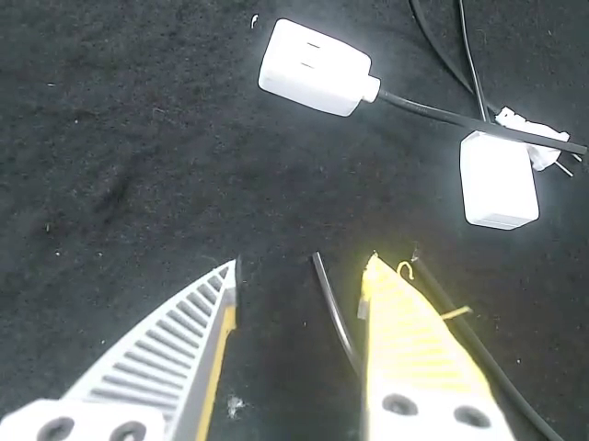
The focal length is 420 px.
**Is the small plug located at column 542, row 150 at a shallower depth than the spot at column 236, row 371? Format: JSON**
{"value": false}

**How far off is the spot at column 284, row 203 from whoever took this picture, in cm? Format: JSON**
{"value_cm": 19.5}

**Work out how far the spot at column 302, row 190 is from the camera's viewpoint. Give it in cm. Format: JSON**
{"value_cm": 19.9}

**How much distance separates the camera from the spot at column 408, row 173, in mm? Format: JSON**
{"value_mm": 215}

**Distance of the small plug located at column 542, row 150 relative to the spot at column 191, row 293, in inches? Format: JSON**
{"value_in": 8.3}

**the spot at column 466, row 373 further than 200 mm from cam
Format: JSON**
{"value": false}

